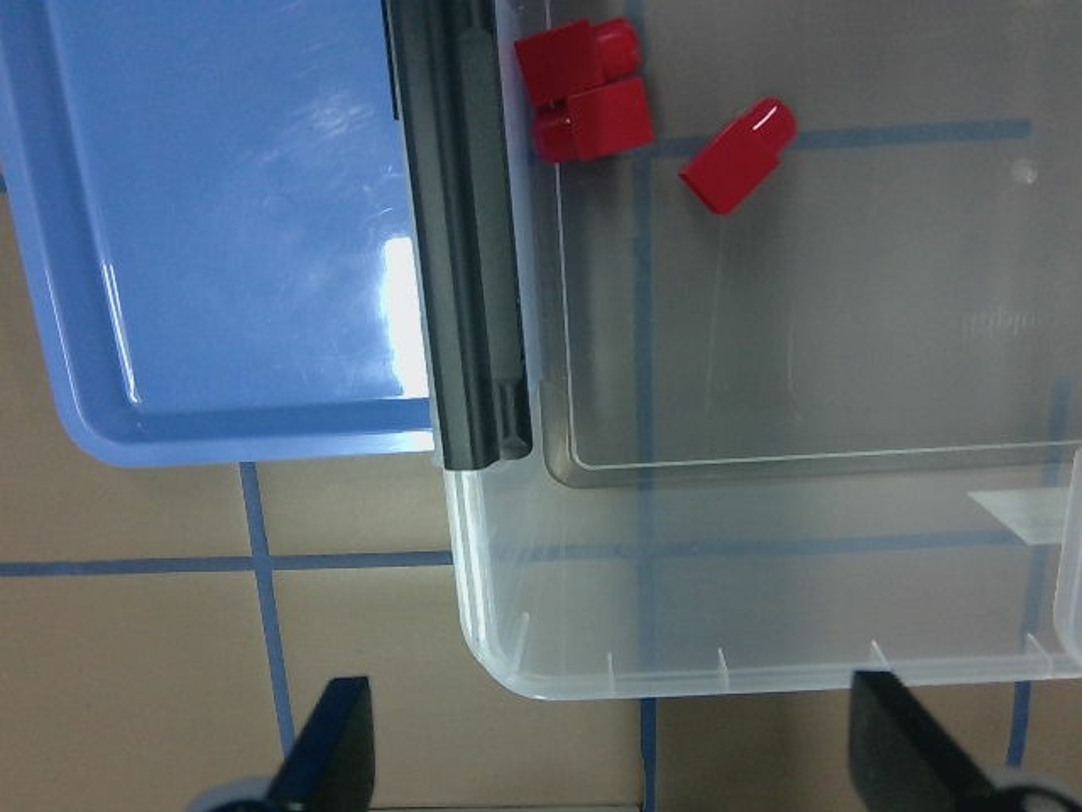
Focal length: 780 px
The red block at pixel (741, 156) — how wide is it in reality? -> 1.2 in.
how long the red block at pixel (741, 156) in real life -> 2.4 in.
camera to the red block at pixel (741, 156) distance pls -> 15.0 in.
